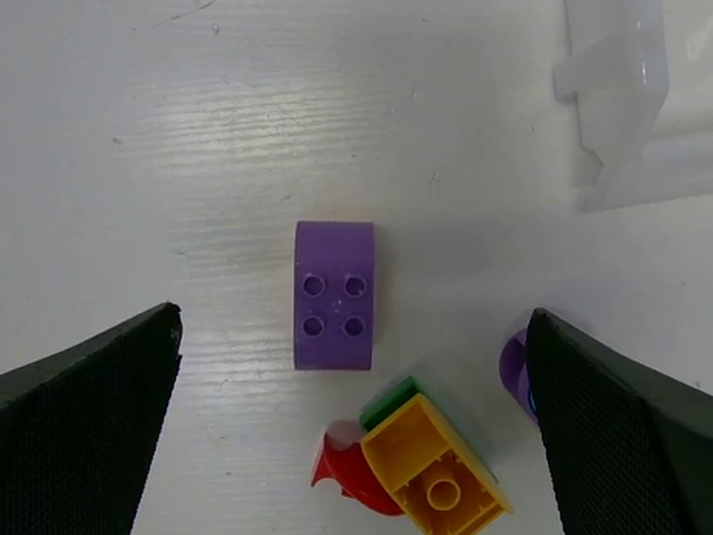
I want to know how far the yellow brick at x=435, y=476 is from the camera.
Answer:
About 23.5cm
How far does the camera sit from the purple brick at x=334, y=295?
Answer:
About 23.4cm
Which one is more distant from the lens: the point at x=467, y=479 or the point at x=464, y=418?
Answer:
The point at x=464, y=418
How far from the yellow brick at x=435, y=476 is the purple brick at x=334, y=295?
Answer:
About 8.1cm
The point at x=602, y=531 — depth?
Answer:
About 9.9cm
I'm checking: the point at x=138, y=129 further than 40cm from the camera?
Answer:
No
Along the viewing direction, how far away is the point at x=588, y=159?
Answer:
About 27.0cm
